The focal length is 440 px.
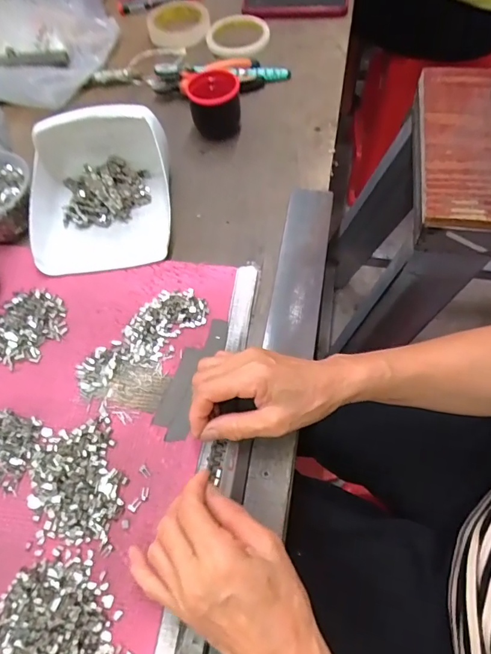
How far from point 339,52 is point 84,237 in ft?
1.491

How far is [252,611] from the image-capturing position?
260 mm

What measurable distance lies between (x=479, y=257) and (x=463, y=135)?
17.0cm

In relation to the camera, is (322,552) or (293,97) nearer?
(322,552)

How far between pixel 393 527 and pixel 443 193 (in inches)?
15.89

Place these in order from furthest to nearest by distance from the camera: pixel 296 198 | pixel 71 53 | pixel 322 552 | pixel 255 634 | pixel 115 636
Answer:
pixel 71 53, pixel 296 198, pixel 322 552, pixel 115 636, pixel 255 634

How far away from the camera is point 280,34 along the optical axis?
27.18 inches

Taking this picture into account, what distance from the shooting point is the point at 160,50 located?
69.4 cm

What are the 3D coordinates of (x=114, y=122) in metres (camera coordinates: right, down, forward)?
(-0.145, -0.227, 0.488)

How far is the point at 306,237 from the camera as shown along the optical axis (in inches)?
18.85

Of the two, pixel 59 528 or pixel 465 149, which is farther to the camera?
pixel 465 149

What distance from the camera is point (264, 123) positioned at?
1.886 ft

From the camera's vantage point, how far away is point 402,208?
884 mm

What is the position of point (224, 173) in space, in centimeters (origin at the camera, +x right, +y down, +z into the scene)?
(-2.5, -18.6, 53.3)

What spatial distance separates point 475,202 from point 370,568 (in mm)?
434

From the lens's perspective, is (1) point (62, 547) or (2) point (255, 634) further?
(1) point (62, 547)

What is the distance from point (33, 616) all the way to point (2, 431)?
153 millimetres

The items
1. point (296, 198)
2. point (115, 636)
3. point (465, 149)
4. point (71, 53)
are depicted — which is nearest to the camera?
point (115, 636)

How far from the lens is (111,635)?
1.033 ft

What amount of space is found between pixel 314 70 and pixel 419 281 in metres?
0.335

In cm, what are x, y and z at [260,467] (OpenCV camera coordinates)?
(1.3, 12.0, 37.5)

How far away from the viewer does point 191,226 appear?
1.667 ft

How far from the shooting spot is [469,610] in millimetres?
386
